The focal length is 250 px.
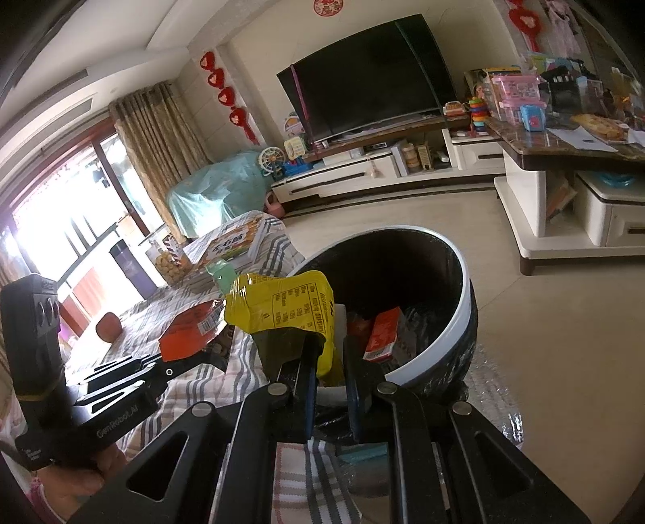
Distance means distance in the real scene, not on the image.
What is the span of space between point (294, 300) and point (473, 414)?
0.087 m

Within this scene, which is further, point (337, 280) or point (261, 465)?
point (337, 280)

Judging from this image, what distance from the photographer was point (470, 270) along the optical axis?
0.852m

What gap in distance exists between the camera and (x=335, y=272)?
30.9 cm

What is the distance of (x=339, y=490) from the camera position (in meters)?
0.135

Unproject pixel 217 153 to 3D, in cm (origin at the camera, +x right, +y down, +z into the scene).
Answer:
(-133.9, -150.8, 255.5)

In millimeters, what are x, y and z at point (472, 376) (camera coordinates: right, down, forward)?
(274, 188, 384)

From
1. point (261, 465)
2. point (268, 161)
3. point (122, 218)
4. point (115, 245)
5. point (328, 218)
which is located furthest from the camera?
point (122, 218)

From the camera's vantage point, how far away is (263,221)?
54.7 centimetres

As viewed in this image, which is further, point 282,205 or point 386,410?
point 282,205

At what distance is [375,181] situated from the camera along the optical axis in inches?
64.39

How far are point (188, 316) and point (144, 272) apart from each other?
0.642 m

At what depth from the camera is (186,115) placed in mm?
2219

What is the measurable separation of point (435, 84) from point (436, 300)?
1.553 metres

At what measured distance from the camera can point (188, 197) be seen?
6.724 ft

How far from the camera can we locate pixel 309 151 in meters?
1.859

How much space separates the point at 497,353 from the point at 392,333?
1.786 feet
